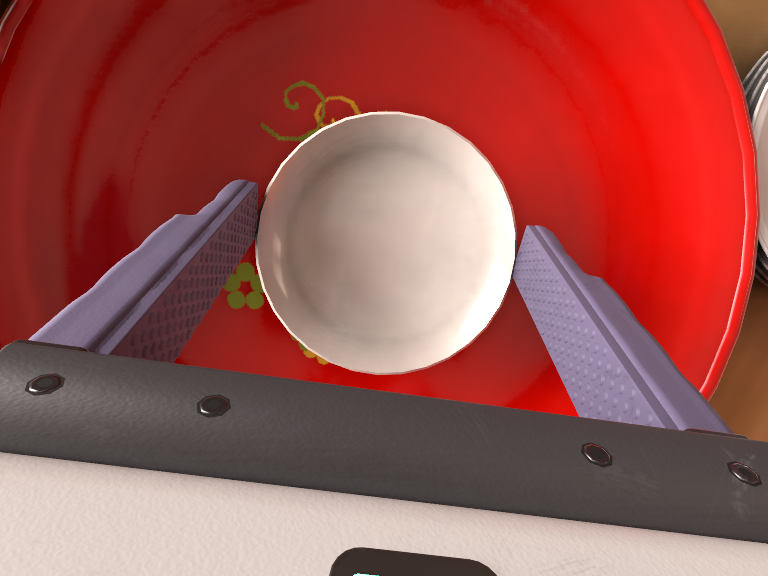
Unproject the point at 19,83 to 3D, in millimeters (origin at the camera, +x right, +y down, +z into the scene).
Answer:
(-153, -86, 204)

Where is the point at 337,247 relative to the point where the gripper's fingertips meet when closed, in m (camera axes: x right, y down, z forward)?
(-0.023, 0.007, 0.010)

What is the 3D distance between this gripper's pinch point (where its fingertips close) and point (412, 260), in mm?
20

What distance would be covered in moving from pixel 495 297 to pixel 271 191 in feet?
0.35

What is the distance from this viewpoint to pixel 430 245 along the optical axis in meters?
0.22

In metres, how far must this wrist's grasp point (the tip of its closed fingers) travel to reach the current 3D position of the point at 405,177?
0.03

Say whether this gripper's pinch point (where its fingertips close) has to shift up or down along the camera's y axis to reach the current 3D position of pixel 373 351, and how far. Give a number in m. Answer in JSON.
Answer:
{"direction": "down", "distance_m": 0.053}

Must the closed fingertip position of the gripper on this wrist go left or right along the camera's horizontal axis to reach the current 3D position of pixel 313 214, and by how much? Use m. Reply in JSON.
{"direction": "left", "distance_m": 0.034}

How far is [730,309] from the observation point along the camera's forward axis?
22.8 centimetres

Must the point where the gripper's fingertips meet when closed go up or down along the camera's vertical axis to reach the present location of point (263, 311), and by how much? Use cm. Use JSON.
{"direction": "down", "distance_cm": 3.7}

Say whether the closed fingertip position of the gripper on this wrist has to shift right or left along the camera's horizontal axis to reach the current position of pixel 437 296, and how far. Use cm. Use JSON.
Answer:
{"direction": "right", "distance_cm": 2.2}

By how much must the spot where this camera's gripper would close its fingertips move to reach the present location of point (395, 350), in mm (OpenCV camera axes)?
(3, 53, 13)

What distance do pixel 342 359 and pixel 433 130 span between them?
10.5cm

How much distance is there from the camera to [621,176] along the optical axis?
0.25 metres

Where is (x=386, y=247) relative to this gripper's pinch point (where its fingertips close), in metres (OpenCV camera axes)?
(-0.001, 0.006, 0.011)

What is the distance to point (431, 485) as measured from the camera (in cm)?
6.5

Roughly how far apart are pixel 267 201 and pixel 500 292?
10.7 cm

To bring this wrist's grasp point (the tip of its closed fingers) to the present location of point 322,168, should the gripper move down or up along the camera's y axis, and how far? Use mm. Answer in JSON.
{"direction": "up", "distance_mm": 27}

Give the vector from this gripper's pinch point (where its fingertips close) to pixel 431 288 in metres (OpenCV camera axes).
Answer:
(0.019, 0.025, 0.014)

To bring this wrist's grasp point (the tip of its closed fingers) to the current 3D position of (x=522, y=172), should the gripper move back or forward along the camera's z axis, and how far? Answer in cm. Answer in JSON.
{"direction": "forward", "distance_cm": 4.6}
